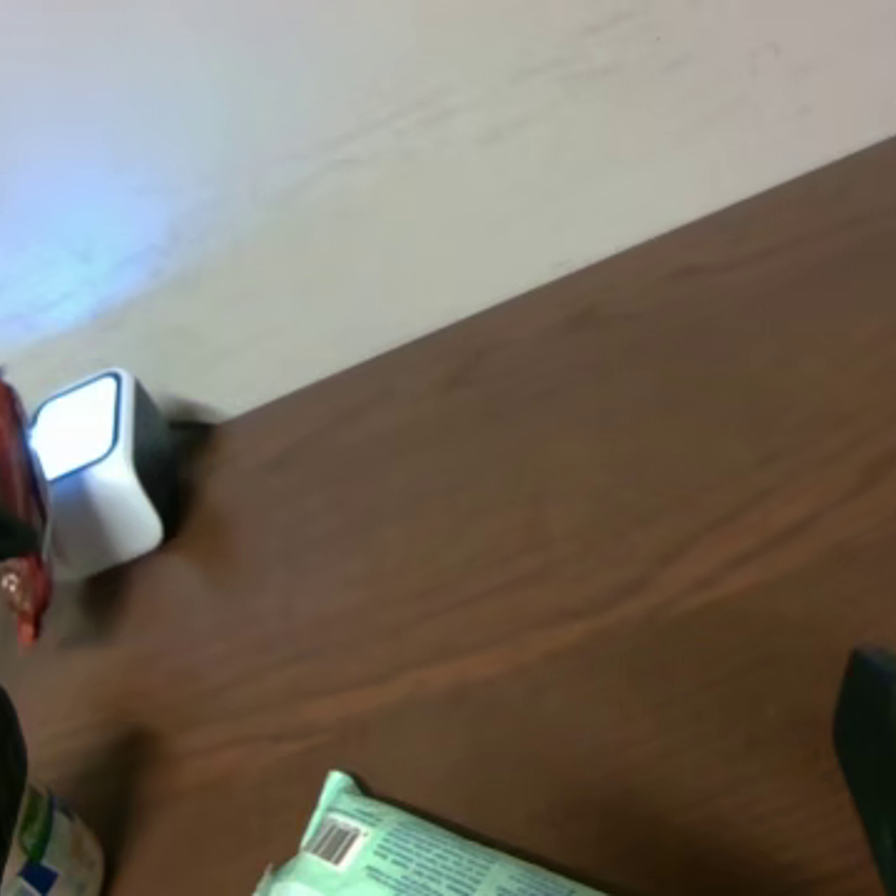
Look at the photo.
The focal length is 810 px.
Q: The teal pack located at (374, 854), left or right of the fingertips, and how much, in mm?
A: 11 mm left
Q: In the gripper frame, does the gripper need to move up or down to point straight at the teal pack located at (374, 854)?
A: down
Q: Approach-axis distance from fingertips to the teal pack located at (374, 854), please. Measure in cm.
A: 10.2 cm
